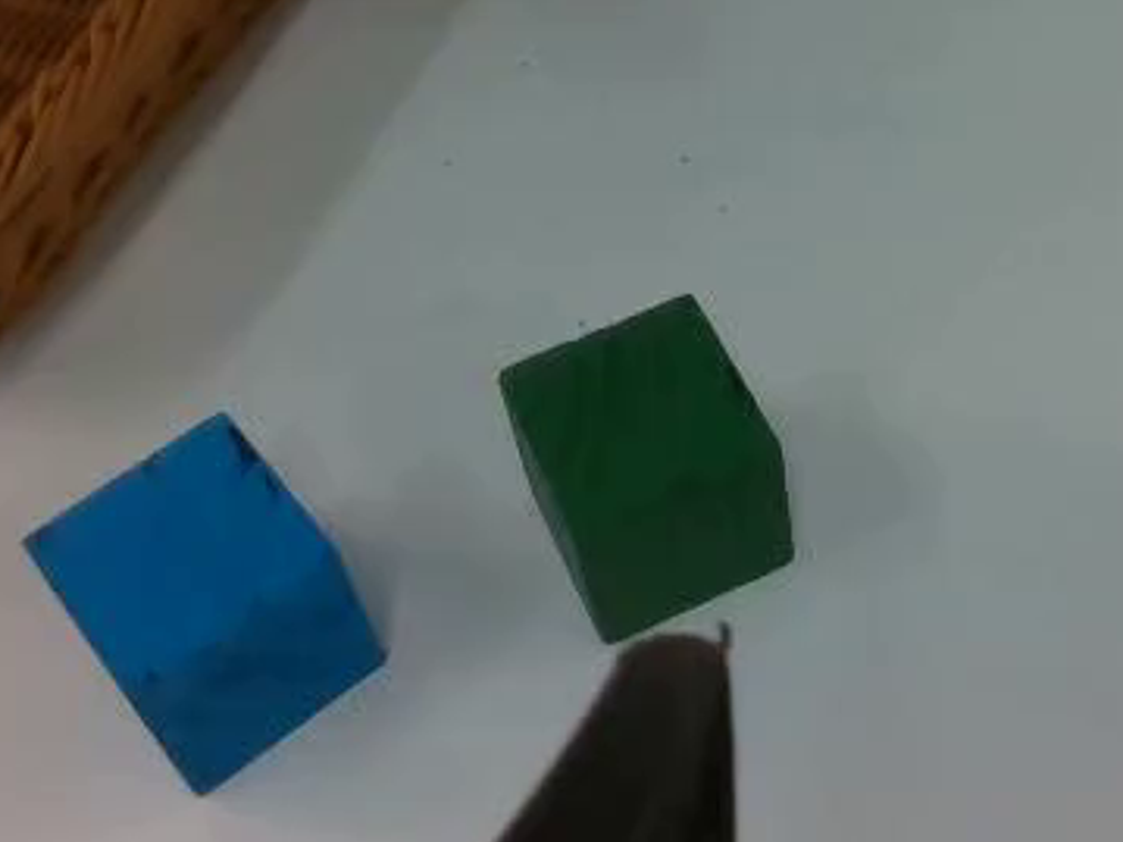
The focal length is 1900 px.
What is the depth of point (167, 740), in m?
0.399
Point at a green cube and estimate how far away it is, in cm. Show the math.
Location: (645, 442)
Endpoints: (595, 334), (713, 597)
Size in the image = √((713 − 595)² + (597 − 334)²) = 288 px
Actual size ≈ 6.7 cm
Distance = focal length × actual size ÷ size in the image = 1900 × 6.7 ÷ 288 = 44.2 cm
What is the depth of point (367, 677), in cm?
43.6
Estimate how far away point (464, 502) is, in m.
0.465
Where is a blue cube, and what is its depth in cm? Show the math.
Location: (195, 574)
Endpoints: (125, 474), (300, 722)
Size in the image = √((300 − 125)² + (722 − 474)²) = 304 px
Actual size ≈ 6.7 cm
Distance = focal length × actual size ÷ size in the image = 1900 × 6.7 ÷ 304 = 41.9 cm
